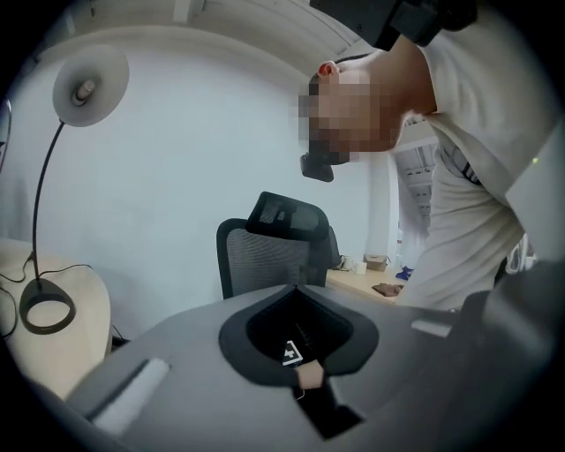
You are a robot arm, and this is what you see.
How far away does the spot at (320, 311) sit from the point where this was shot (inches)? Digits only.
3.0

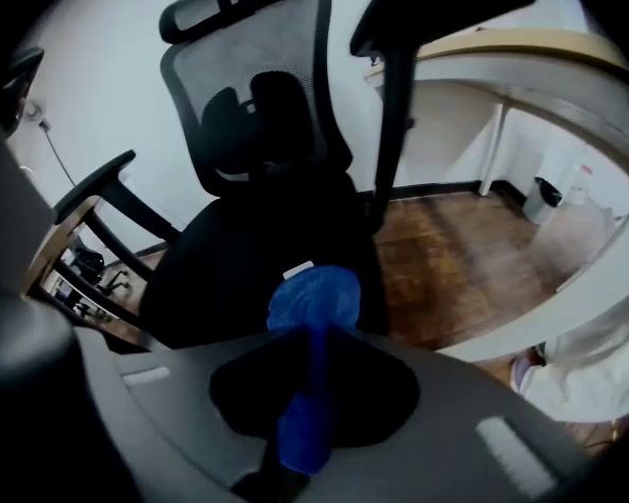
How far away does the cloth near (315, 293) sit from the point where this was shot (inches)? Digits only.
4.6

